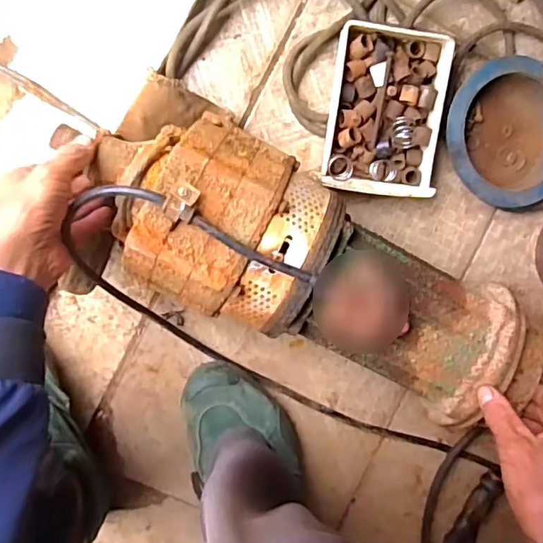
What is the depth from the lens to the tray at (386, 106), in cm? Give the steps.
Opposite edges: (400, 27), (377, 196)
Real span parallel to the image plane: about 18.2 cm
Span in pixels = sqrt((400 - 377)^2 + (196 - 27)^2) = 171 px
Focal length: about 520 px
Depth = focal length * real span / span in pixels = 520 * 18.2 / 171 = 55.3 cm
